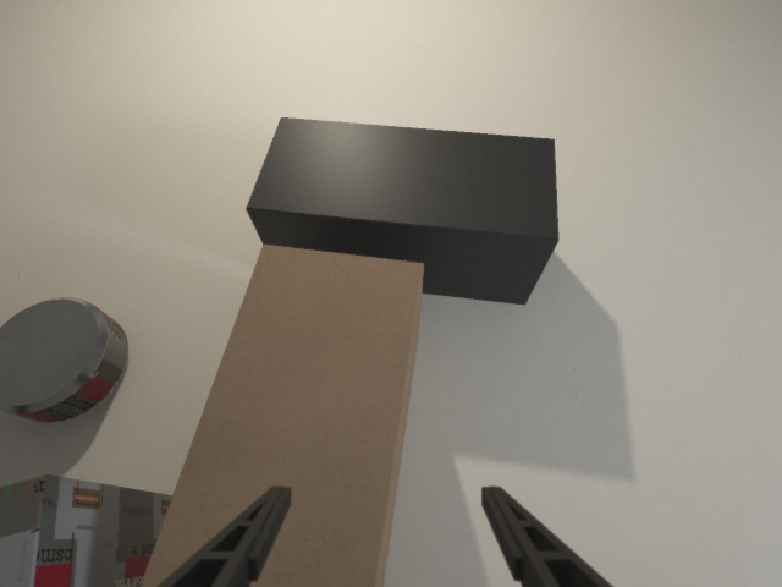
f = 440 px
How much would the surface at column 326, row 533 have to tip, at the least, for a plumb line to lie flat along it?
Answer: 90°
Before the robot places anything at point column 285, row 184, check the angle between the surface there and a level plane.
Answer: 0°
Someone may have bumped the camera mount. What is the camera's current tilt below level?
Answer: 61°
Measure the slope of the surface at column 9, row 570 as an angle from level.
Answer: 0°
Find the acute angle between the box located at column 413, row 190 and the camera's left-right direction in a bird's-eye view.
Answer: 8°
